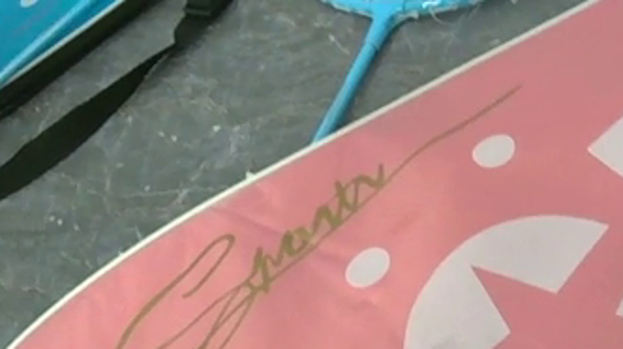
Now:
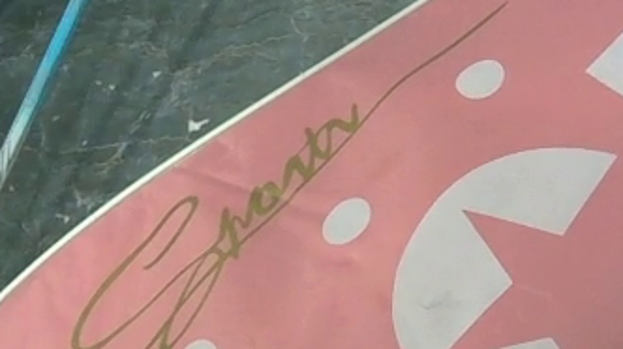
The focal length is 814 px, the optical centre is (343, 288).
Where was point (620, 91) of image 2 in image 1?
[615, 169]
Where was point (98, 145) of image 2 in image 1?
[160, 191]
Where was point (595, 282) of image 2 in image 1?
[582, 335]
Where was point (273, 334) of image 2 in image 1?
out of view
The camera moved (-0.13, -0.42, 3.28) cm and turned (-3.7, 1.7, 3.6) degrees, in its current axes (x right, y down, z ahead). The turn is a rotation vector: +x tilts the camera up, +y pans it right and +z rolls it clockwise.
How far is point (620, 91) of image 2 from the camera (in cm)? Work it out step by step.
In image 1: (615, 169)
Lens distortion: small
Corrected for the turn = (615, 169) rotated by (3.7, -1.7, -3.6) degrees = (582, 100)
Shift in x = 582 - 620 = -38 px
Pixels from centre = 582 - 343 = 239 px
Depth = (focal length * move right - pixels from centre * move ahead) / shift = (814 * (-0.13) - 239 * 3.28) / (-38) = (-105.82 - 783.92) / (-38) = -889.74 / (-38) = 23.4 cm
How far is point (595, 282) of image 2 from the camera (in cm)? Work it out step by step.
In image 1: (582, 335)
Lens distortion: small
Corrected for the turn = (582, 335) rotated by (3.7, -1.7, -3.6) degrees = (557, 268)
Shift in x = 557 - 595 = -38 px
Pixels from centre = 557 - 343 = 214 px
Depth = (focal length * move right - pixels from centre * move ahead) / shift = (814 * (-0.13) - 214 * 3.28) / (-38) = (-105.82 - 701.92) / (-38) = -807.74 / (-38) = 21.3 cm
